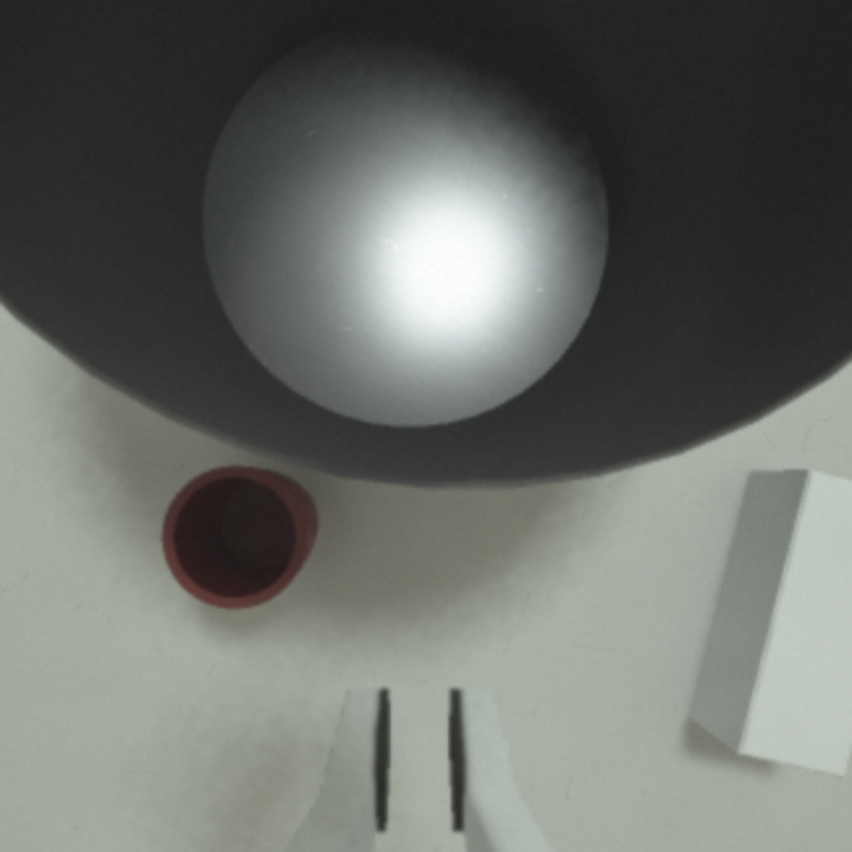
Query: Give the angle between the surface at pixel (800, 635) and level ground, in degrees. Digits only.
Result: 0
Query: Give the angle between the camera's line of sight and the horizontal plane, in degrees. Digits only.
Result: 84
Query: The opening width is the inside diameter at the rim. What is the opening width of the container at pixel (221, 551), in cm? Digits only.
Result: 4
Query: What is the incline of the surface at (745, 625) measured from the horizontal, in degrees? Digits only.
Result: 90
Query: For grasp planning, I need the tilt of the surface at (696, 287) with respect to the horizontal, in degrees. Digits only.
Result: 81
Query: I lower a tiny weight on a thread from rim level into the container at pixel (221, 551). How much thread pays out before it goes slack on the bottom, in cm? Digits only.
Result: 6
